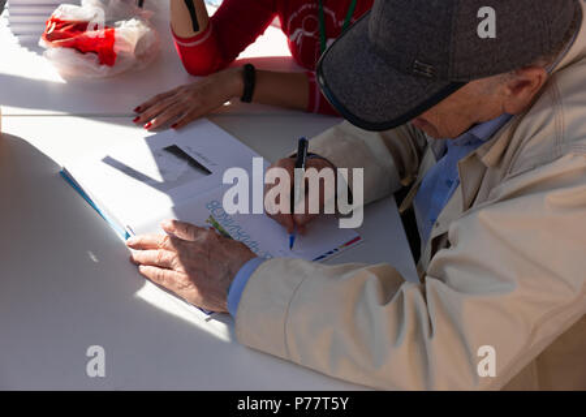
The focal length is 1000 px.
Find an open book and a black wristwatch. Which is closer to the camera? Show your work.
Open book: pixel (192, 193), depth ≈ 121.4 cm
Black wristwatch: pixel (249, 82), depth ≈ 140.2 cm
Compare the depths: 121.4 < 140.2
Answer: open book
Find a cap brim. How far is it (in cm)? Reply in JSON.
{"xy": [374, 84], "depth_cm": 104.0}
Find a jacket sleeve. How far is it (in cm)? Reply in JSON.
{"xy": [374, 155], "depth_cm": 129.3}
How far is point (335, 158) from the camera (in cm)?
127.6
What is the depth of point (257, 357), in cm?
104.7
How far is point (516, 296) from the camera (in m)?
0.974
